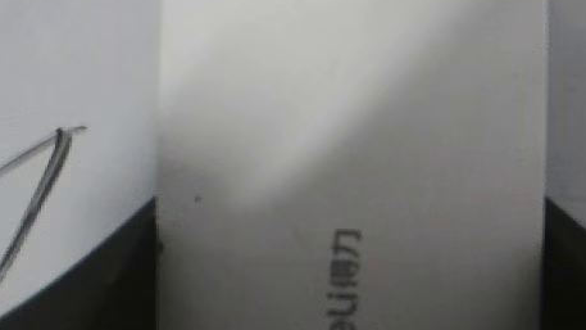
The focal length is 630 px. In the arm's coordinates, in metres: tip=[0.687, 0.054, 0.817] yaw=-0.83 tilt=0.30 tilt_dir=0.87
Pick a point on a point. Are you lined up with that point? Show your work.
Point: pixel (39, 200)
Where the gripper would land: (344, 234)
Error right in the image ≈ -0.073 m
Error up in the image ≈ -0.003 m
Image right, in the arm's axes = (cos(yaw), sin(yaw)) = (cos(-0.83), sin(-0.83)) = (0.675, -0.738)
Image up, in the arm's axes = (-sin(yaw), cos(yaw)) = (0.738, 0.675)
Move = error right × image right + error up × image up = -0.073 × (0.675, -0.738) + (-0.003) × (0.738, 0.675) = (-0.051, 0.052) m
New position = tip + move = (0.687, 0.054) + (-0.051, 0.052) = (0.636, 0.106) m
Distance to move = √((-0.051)² + 0.052²) = 0.073 m
Lined up (within 0.02 m)? 0.073 ≥ 0.02, so no
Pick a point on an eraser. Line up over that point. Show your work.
Eraser: pixel (348, 166)
Where the gripper would land: (344, 234)
Error right in the image ≈ 0.001 m
Error up in the image ≈ 0.018 m
Image right, in the arm's axes = (cos(yaw), sin(yaw)) = (cos(-0.83), sin(-0.83)) = (0.675, -0.738)
Image up, in the arm's axes = (-sin(yaw), cos(yaw)) = (0.738, 0.675)
Move = error right × image right + error up × image up = 0.001 × (0.675, -0.738) + 0.018 × (0.738, 0.675) = (0.014, 0.011) m
New position = tip + move = (0.687, 0.054) + (0.014, 0.011) = (0.701, 0.065) m
Distance to move = √(0.014² + 0.011²) = 0.018 m
Lined up already (within 0.02 m)? 0.018 < 0.02, so yes
